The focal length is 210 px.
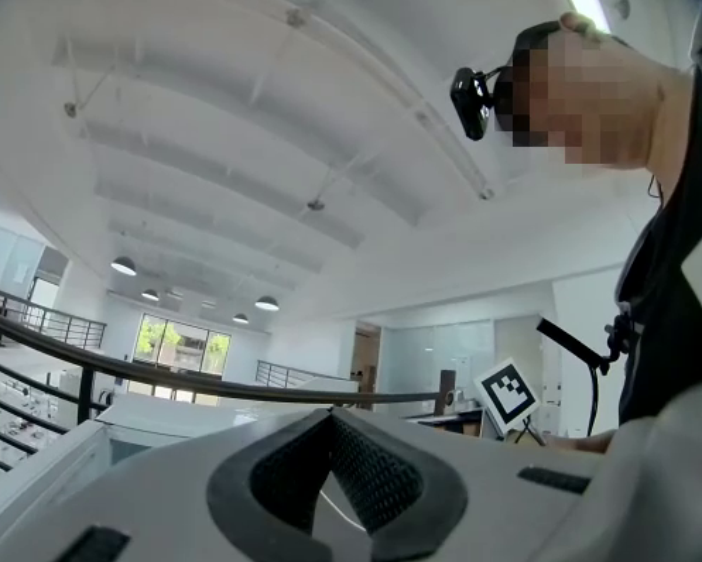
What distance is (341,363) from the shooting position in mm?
4449

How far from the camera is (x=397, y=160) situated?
2.625m

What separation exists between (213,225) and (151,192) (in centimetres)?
148.4

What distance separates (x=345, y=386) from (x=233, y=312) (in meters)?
4.950

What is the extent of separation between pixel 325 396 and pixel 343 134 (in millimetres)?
2782

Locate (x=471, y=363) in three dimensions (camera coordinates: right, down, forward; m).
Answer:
(2.435, 1.607, 3.837)

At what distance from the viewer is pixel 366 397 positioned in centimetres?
144.6

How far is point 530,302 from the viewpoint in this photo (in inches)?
123.44

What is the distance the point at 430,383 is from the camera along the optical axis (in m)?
4.328

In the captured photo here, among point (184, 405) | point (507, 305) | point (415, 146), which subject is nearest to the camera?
point (184, 405)

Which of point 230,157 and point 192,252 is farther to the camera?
point 192,252

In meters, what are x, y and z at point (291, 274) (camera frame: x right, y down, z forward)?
(-1.653, -0.191, 5.817)

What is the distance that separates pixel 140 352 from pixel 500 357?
9282 millimetres

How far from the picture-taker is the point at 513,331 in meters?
3.487

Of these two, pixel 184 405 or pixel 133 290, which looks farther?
pixel 133 290

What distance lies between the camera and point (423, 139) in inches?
89.32

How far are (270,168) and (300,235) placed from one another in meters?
1.677

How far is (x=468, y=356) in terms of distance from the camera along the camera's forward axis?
3932mm

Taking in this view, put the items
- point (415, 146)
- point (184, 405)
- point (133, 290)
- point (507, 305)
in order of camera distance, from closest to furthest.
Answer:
point (184, 405)
point (415, 146)
point (507, 305)
point (133, 290)

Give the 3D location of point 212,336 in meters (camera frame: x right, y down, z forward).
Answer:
(-4.463, 1.762, 5.916)

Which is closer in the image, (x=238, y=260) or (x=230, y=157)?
(x=230, y=157)

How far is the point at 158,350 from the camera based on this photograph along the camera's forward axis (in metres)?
4.867

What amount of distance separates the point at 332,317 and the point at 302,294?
1.596 metres
